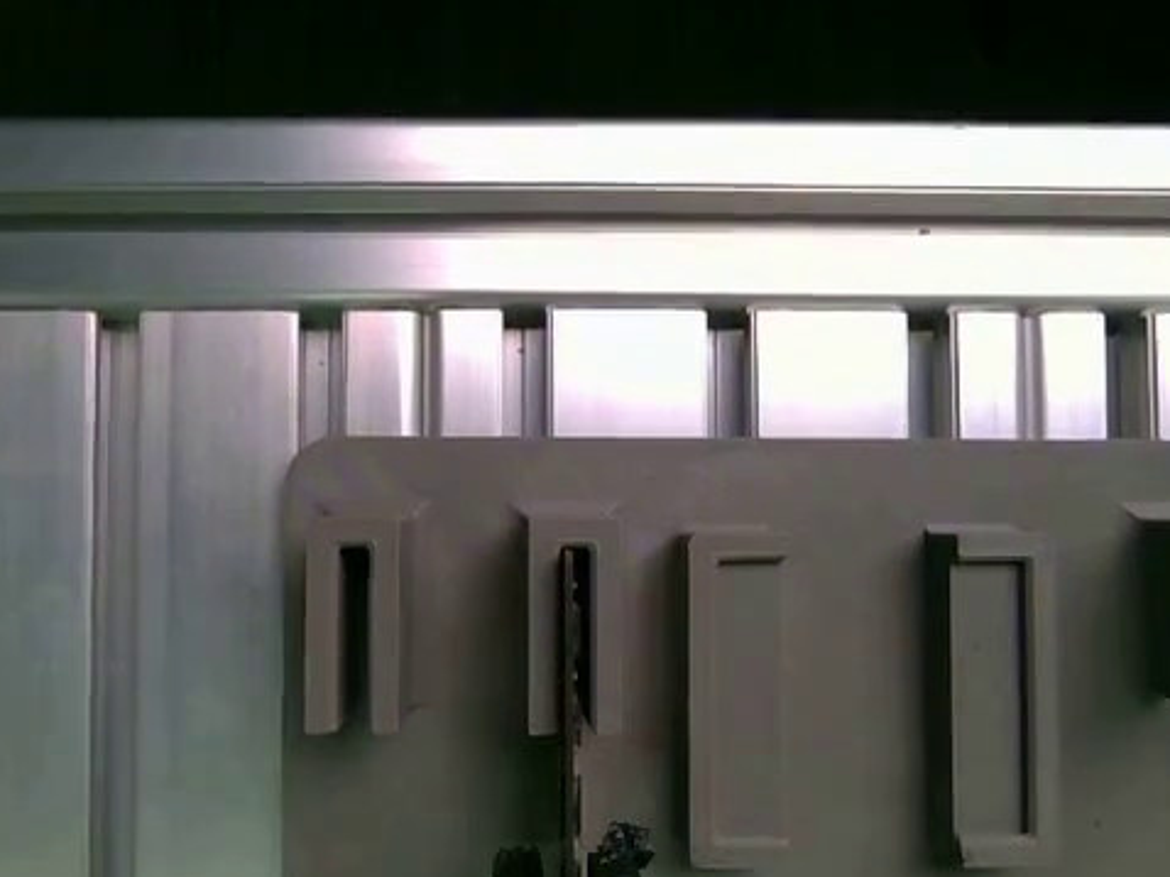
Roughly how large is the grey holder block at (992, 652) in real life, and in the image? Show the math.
True span ~ 5.9 cm
Opposite edges: (990, 527), (996, 867)
Span in pixels = sqrt((996 - 990)**2 + (867 - 527)**2) = 340 px
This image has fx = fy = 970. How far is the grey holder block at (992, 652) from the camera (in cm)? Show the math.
Distance = focal length * true span / span in pixels = 970 * 5.9 / 340 = 16.8 cm
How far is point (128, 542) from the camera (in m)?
0.18
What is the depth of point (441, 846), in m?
0.18
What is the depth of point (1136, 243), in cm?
19.1
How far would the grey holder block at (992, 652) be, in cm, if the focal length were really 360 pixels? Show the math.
Distance = focal length * true span / span in pixels = 360 * 5.9 / 340 = 6.2 cm
